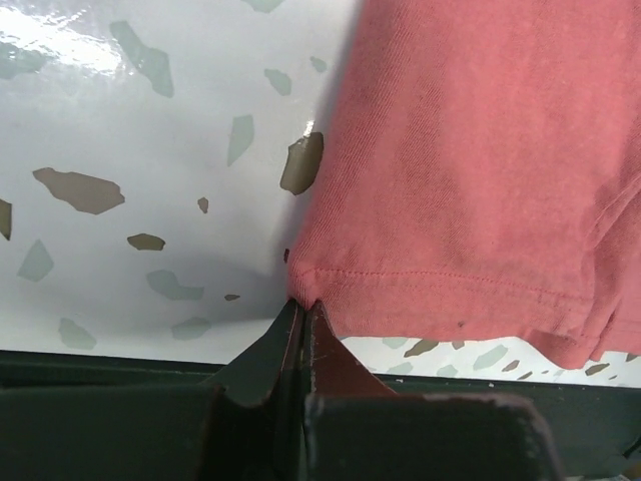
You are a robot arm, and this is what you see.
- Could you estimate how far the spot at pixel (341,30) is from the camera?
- 10.0 cm.
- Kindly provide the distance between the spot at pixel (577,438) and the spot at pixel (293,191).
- 32.7 cm.
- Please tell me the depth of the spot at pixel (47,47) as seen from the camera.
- 8.6 cm.
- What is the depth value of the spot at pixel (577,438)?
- 30.7 cm.
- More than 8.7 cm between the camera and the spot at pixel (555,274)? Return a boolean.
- True
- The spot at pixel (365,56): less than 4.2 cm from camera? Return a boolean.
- False
